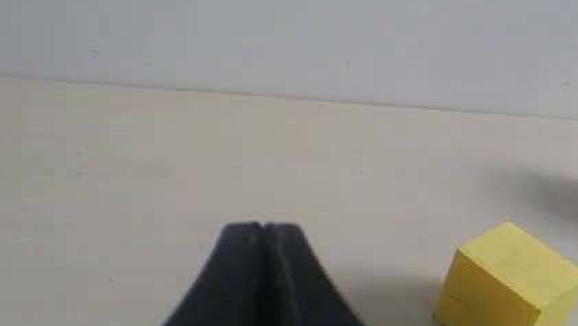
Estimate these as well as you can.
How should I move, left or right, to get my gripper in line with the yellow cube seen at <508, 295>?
right
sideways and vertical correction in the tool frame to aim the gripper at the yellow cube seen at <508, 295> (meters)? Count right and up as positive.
[0.146, -0.183]
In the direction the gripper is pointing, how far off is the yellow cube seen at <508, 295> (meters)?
0.237
